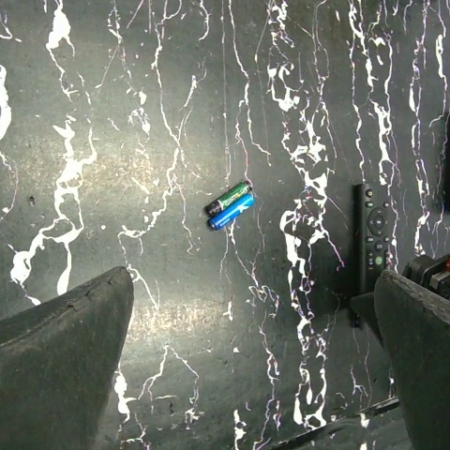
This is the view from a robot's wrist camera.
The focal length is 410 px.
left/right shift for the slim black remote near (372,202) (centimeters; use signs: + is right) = 11.9
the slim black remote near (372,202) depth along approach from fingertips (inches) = 8.1
